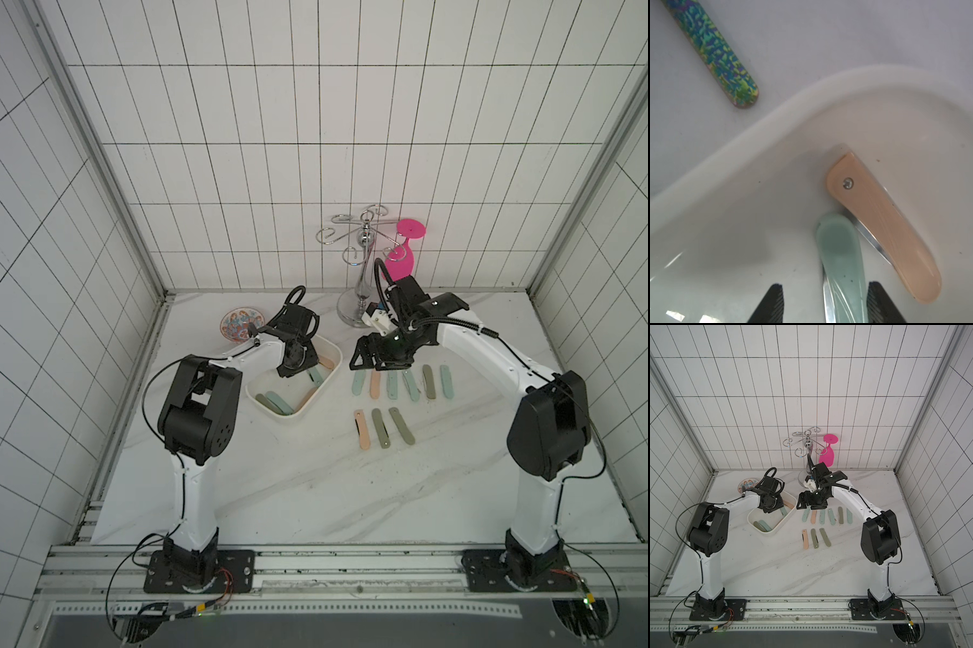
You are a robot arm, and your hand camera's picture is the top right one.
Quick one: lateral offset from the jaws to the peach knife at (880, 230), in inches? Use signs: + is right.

1.4

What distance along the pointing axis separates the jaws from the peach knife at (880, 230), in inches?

1.2

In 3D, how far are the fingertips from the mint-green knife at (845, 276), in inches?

0.9

